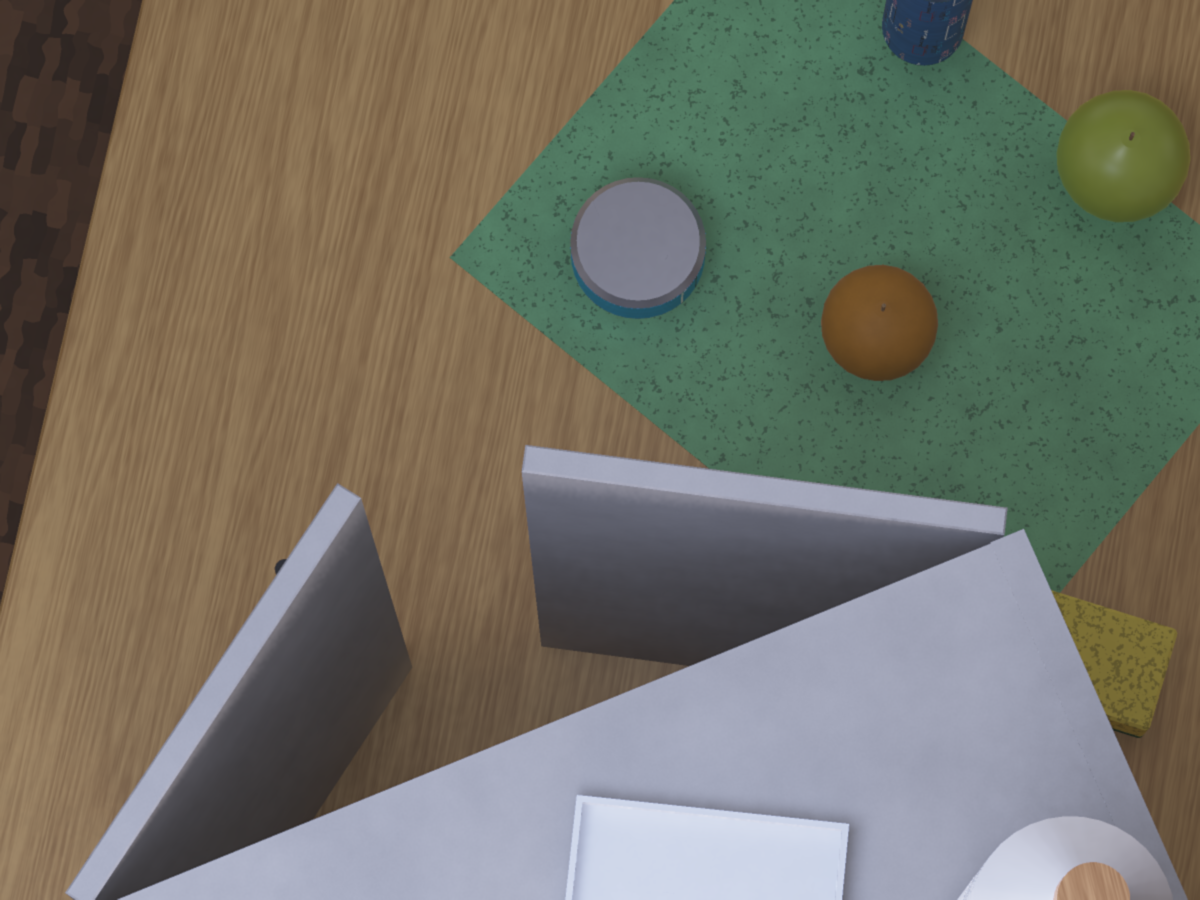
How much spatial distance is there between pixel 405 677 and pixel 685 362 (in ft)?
0.874

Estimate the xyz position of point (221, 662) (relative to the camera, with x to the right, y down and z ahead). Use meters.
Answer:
(-0.186, 0.105, 2.009)

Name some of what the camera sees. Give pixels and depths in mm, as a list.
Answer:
- can (638, 248): 2552 mm

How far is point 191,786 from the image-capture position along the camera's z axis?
2.053m

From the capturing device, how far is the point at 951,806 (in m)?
1.992

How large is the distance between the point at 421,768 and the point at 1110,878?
2.966 feet

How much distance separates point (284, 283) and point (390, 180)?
95 mm

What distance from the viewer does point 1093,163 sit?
8.290 feet

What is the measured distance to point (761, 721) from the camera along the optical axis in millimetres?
2001

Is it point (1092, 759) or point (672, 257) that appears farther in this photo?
point (672, 257)

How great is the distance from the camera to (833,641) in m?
2.010

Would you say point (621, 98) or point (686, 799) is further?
point (621, 98)

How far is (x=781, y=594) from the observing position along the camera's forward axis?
2.255m

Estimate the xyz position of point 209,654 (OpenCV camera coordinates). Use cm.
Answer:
(-24.2, 12.7, 253.4)

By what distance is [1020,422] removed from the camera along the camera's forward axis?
8.408 feet

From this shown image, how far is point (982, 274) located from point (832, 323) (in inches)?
4.73

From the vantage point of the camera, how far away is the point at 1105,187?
2529mm

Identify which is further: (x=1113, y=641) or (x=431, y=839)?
(x=1113, y=641)
